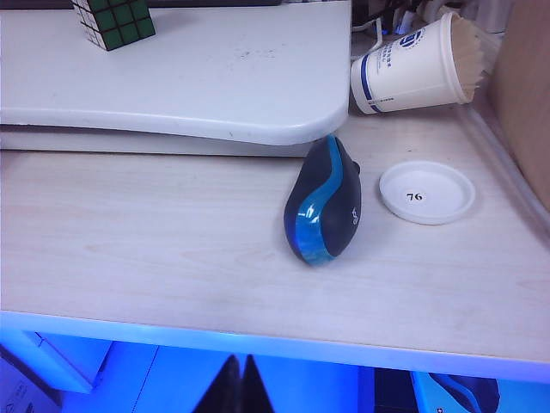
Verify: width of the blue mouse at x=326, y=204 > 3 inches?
no
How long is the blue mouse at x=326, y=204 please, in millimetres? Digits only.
81
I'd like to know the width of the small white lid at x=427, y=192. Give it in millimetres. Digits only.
70
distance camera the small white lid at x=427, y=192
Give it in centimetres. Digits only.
30.5
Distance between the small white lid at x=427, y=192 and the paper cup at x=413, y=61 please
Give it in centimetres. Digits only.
11.1
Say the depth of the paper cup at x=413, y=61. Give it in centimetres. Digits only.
32.5
